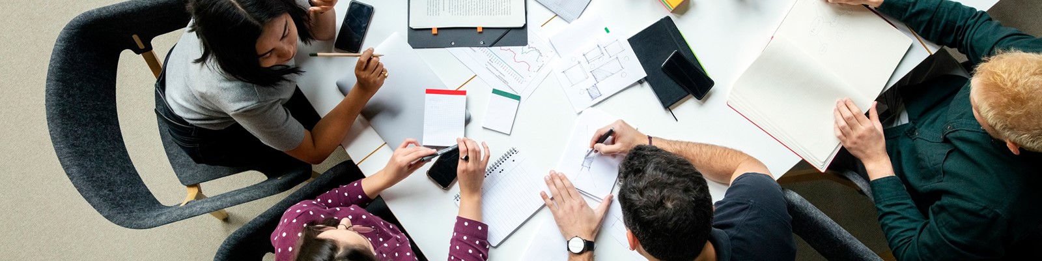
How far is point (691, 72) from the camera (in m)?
1.56
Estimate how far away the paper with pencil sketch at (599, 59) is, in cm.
158.3
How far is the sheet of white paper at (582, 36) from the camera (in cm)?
159.8
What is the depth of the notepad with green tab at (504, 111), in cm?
155.5
